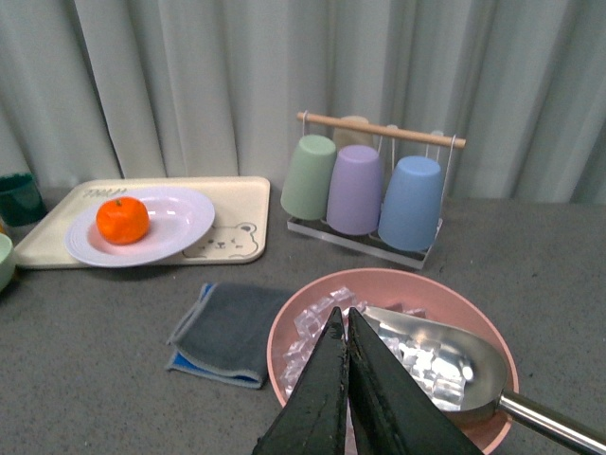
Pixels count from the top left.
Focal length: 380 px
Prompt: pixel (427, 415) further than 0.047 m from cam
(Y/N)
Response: Y.

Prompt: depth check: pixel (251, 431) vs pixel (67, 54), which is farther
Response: pixel (67, 54)

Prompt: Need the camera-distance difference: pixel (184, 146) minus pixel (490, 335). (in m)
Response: 0.394

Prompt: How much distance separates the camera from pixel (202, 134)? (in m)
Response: 0.706

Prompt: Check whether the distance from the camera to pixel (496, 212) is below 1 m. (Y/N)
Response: Y.

